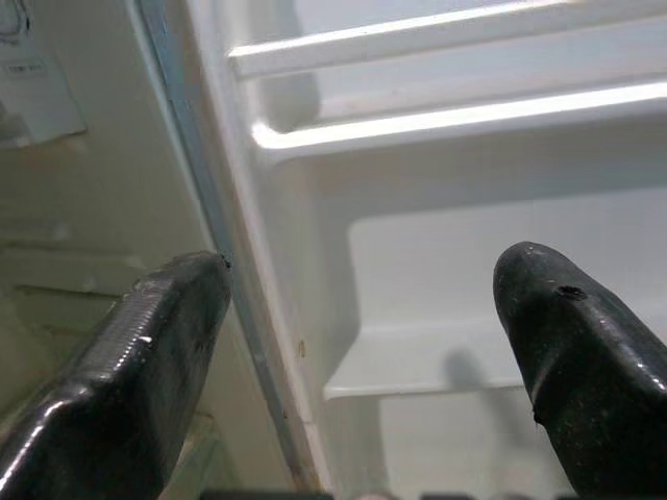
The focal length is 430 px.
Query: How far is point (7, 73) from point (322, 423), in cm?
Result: 36.6 centimetres
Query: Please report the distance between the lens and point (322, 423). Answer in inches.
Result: 15.3 inches
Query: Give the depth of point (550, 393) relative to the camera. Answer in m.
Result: 0.076 metres
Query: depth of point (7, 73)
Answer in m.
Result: 0.285 metres
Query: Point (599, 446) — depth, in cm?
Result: 6.4 centimetres
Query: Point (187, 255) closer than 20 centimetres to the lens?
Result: yes
